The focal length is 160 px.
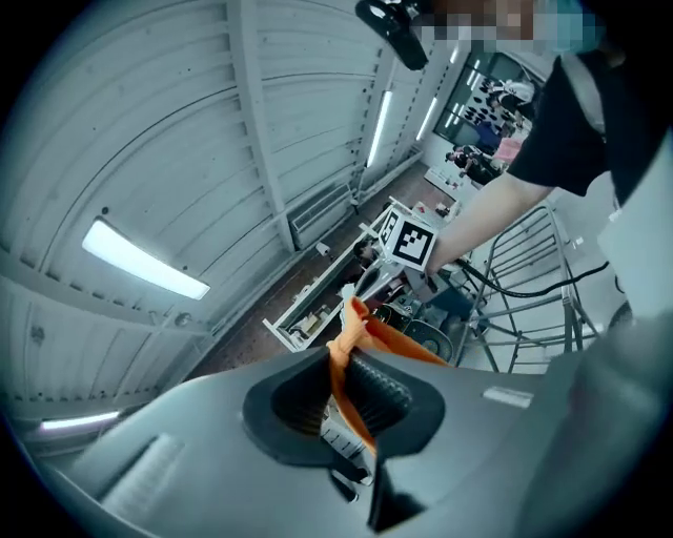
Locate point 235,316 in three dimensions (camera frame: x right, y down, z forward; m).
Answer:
(-1.617, 0.771, 2.239)

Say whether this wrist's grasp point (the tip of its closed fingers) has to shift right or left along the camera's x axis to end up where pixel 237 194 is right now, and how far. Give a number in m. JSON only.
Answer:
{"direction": "left", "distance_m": 1.011}

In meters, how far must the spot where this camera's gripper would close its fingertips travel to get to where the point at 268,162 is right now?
1.630

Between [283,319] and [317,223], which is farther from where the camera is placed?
[317,223]

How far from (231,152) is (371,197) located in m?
3.264

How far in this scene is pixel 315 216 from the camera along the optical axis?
7.785ft

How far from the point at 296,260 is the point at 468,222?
8.801ft

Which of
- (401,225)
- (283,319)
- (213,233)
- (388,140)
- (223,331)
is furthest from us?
(388,140)

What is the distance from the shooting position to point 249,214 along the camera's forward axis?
66.60 inches

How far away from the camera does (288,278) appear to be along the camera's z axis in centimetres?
269.8

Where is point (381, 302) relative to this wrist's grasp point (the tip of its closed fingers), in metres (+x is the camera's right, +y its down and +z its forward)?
(0.070, 0.005, 0.157)

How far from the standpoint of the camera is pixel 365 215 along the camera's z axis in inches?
133.26

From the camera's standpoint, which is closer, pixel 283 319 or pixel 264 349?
pixel 283 319

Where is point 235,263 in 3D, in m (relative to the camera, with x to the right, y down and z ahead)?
(-1.415, -0.078, 2.009)

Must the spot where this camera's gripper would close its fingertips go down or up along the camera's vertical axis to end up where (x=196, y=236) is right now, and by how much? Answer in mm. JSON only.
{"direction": "up", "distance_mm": 370}

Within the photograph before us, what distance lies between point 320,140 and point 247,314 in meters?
2.803

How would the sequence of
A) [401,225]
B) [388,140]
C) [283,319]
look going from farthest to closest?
[388,140] > [283,319] > [401,225]

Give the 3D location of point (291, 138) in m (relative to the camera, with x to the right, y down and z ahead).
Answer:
(-0.473, -1.399, 1.382)

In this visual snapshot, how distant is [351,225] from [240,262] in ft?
7.242

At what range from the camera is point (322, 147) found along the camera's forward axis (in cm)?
182.1

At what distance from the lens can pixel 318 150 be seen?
1.812 meters

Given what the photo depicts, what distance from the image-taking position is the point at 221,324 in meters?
2.161

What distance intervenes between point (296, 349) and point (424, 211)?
3221mm

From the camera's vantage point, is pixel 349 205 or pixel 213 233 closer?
pixel 213 233

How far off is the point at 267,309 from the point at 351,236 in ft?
6.730

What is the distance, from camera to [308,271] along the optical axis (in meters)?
2.772

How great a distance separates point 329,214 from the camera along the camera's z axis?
2.697 metres
